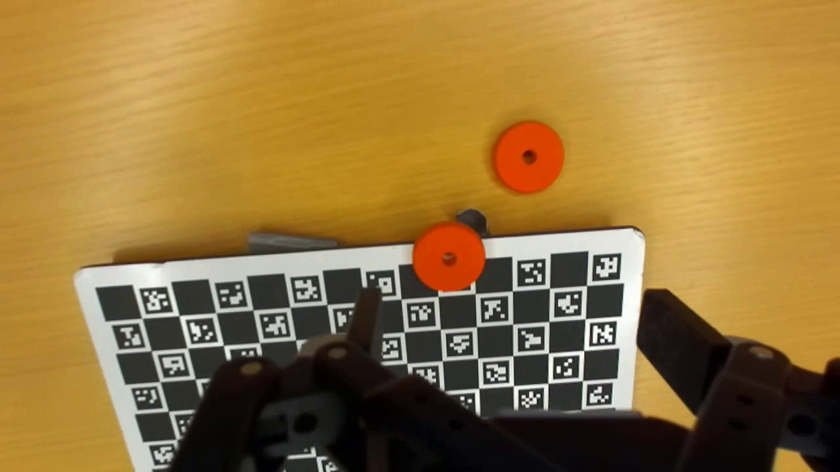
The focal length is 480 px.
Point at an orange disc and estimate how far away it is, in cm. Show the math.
Position in the image: (529, 153)
Edge pixels: (493, 157), (564, 157)
Size in pixels = 564 - 493 = 71 px
True size ≈ 3.7 cm
Depth = focal length * true size / size in pixels = 480 * 3.7 / 71 = 25.0 cm
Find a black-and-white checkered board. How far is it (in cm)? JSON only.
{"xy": [520, 343], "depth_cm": 27.0}
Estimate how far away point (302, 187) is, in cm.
26.3
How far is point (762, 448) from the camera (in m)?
0.079
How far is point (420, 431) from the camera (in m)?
0.083
